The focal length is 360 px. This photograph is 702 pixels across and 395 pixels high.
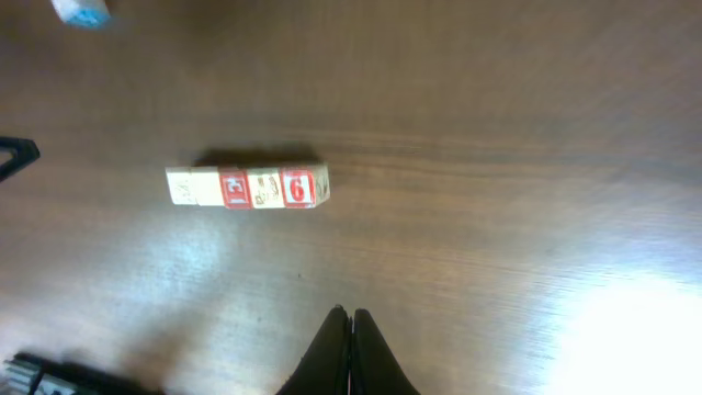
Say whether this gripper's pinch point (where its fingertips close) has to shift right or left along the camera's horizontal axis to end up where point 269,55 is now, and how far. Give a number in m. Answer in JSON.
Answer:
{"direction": "left", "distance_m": 0.066}

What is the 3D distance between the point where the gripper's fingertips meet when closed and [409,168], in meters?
0.201

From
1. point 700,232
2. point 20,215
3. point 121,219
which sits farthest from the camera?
point 20,215

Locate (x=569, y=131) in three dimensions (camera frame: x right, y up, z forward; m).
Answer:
(0.149, 0.044, 0.238)

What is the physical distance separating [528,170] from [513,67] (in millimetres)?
72

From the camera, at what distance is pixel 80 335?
0.506 meters

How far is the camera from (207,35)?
31.4 cm

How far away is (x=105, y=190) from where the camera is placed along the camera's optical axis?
411mm

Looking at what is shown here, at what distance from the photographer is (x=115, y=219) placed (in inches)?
16.45

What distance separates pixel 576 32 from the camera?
8.78 inches

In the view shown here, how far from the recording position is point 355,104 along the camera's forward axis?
28.4 cm

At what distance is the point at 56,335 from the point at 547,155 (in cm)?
68.3

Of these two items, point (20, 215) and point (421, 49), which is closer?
point (421, 49)

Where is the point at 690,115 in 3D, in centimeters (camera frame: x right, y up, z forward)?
(20.8, 4.9, 21.4)

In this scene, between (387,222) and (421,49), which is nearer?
(421,49)

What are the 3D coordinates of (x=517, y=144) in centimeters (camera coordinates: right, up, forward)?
(12.0, 3.7, 25.1)

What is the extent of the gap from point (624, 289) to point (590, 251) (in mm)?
35

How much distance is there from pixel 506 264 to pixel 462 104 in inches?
4.99

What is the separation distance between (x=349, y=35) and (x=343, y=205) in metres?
0.137

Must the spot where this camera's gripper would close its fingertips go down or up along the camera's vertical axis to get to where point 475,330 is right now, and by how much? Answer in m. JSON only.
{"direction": "down", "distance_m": 0.077}

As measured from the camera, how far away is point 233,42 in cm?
30.8

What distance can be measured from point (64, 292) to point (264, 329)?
330 millimetres

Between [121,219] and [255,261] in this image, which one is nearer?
[255,261]

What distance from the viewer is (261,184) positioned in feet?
0.973

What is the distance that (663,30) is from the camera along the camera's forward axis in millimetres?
209

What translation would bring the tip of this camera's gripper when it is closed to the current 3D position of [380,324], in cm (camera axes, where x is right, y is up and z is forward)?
(3.0, -8.3, 23.2)

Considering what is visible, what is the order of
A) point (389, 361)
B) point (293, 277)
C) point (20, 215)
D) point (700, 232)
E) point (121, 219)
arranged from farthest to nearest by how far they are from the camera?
point (20, 215), point (121, 219), point (293, 277), point (700, 232), point (389, 361)
